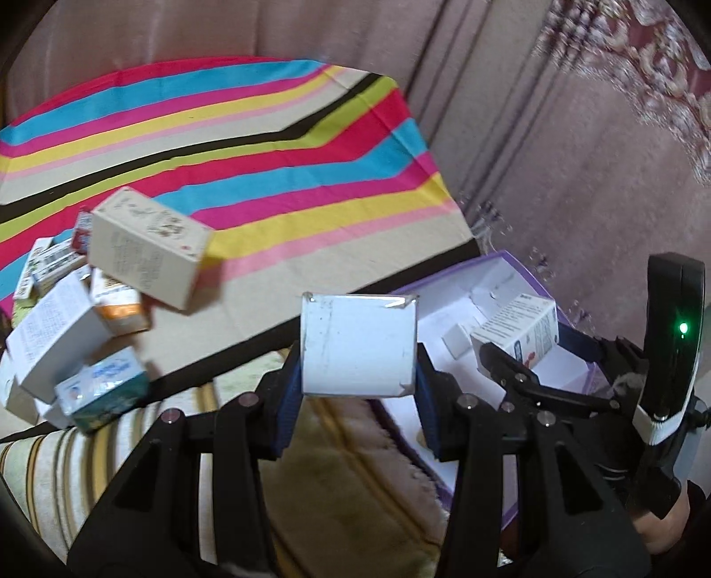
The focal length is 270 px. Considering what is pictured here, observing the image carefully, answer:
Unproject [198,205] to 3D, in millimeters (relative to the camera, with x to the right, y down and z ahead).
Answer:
(-189, -86, 276)

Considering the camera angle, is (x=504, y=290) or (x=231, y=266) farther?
(x=504, y=290)

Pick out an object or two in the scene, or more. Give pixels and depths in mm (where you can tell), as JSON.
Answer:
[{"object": "striped cloth", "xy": [276, 147], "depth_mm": 419}, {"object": "striped cushion", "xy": [311, 489], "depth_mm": 102}, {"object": "beige carton", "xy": [146, 249], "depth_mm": 146}, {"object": "purple-rimmed bin", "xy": [507, 262], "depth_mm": 383}, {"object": "teal box", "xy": [102, 391]}, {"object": "plain white box", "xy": [358, 345], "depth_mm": 101}]

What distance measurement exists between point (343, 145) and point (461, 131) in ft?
1.735

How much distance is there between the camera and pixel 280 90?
0.498 metres

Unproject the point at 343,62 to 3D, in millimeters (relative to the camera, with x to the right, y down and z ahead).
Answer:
(-40, -541, 526)

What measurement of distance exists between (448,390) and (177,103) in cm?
64.4

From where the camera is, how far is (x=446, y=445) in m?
0.063

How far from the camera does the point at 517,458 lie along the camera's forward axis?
0.203 feet

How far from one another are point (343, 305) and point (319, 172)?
0.341 m

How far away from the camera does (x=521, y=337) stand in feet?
0.542

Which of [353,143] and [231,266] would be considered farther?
[353,143]

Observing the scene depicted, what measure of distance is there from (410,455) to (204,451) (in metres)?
0.149

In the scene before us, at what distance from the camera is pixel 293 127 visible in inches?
18.50

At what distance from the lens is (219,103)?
0.434m

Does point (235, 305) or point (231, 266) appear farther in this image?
point (231, 266)

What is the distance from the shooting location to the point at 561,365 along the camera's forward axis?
327 mm

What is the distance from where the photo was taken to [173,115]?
1.250ft
